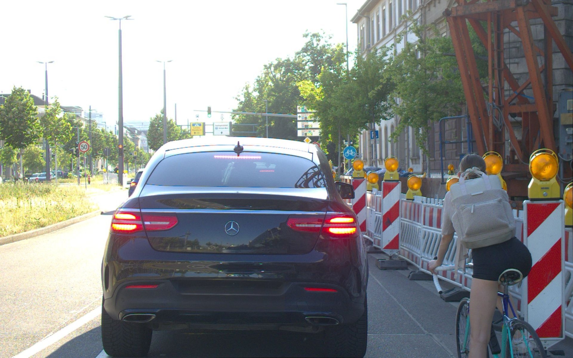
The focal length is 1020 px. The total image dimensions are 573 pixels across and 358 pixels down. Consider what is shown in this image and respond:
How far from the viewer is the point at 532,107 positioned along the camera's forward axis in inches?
624

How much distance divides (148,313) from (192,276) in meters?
0.39

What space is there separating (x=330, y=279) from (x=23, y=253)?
441 inches

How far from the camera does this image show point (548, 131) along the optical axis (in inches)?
621

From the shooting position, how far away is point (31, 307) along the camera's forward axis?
35.1ft

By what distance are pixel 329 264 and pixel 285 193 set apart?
24.4 inches

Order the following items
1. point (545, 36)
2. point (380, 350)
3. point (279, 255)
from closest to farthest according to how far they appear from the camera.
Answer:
1. point (279, 255)
2. point (380, 350)
3. point (545, 36)

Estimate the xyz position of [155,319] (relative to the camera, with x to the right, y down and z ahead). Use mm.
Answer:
(-883, 980, 6986)

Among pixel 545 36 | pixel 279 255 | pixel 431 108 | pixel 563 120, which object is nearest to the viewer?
pixel 279 255

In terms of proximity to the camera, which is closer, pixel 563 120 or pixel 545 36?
pixel 563 120

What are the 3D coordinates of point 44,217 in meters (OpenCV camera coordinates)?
(-5.94, 1.02, 25.27)

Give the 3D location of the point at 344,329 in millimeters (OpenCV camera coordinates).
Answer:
(414, 1062, 7093)

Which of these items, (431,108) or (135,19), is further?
(135,19)

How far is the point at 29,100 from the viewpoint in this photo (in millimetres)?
49797

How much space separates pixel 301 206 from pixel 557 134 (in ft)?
29.3

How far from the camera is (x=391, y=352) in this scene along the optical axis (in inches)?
338

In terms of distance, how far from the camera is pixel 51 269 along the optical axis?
14587 mm

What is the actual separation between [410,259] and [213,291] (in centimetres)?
885

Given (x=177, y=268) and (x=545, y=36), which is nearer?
(x=177, y=268)

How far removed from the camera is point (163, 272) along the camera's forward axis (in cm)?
707

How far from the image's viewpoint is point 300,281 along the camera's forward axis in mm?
6943

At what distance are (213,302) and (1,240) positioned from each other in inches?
475

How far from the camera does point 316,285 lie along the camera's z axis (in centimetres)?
707
